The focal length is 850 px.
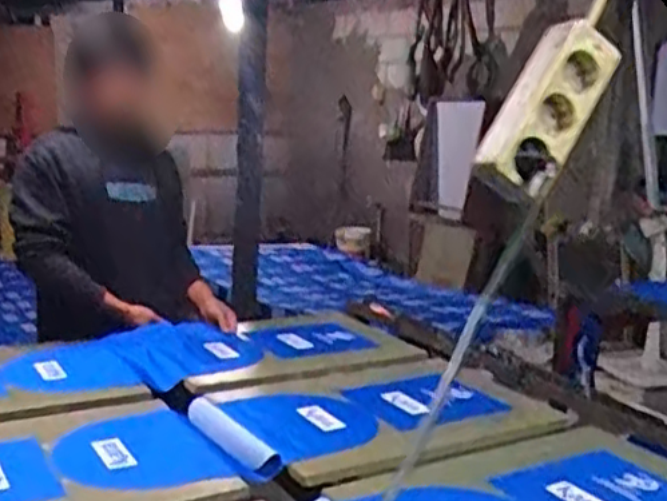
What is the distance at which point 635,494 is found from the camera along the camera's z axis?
4.765 ft

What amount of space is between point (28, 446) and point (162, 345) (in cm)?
54.8

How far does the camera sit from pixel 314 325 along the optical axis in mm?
2281

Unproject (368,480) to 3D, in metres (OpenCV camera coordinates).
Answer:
(0.061, 0.406, 1.508)

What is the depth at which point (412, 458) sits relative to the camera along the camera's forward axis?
155.4 cm

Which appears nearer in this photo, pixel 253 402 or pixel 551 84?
pixel 551 84

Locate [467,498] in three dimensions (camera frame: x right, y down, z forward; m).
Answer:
(0.213, 0.396, 1.360)

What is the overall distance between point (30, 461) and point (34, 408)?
13.4 cm

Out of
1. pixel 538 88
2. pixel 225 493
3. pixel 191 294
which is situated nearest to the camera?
pixel 538 88

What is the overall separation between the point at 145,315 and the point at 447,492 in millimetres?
1061

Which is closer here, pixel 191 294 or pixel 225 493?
pixel 225 493

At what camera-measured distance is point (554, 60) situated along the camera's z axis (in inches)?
27.87

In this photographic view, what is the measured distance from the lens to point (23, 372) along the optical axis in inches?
74.96

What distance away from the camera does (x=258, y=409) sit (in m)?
1.791

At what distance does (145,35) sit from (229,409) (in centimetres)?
102.6

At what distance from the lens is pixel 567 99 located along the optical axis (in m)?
0.710

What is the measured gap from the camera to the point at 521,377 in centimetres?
223.8

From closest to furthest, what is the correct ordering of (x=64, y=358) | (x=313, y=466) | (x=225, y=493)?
(x=225, y=493) → (x=313, y=466) → (x=64, y=358)

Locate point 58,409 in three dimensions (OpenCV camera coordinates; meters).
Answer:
(-0.564, 0.326, 1.744)

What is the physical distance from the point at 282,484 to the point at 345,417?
1.006ft

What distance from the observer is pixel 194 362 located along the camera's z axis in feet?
7.064

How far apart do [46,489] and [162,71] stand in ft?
4.574

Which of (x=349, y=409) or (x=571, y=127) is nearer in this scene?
(x=571, y=127)
